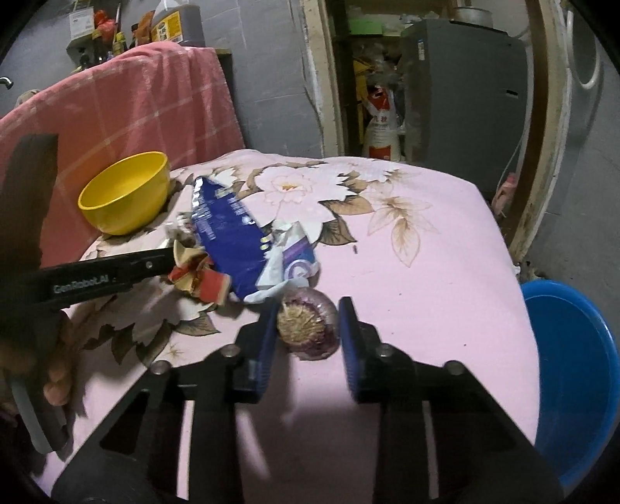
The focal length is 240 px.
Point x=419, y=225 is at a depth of 15 cm.
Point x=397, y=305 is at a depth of 12 cm.
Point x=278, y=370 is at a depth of 11 cm.
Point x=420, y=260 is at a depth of 13 cm.
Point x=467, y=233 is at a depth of 15 cm.
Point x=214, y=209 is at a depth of 18 cm.
